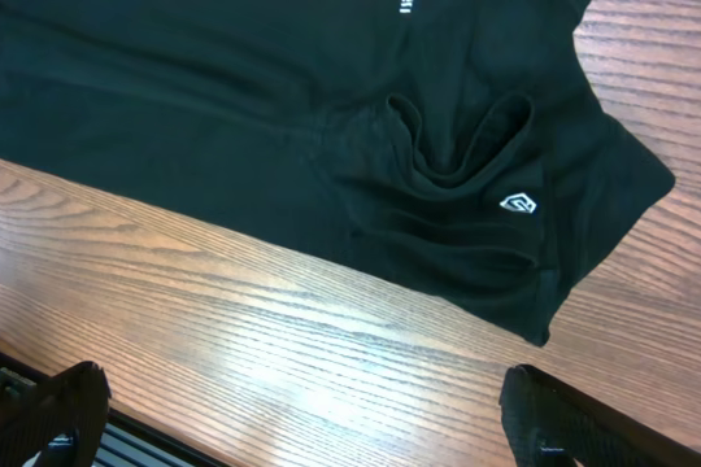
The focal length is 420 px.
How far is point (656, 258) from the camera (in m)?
0.288
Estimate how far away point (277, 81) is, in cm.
33.4
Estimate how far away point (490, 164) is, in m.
0.262
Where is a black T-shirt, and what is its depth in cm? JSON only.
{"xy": [381, 131], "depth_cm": 31.1}
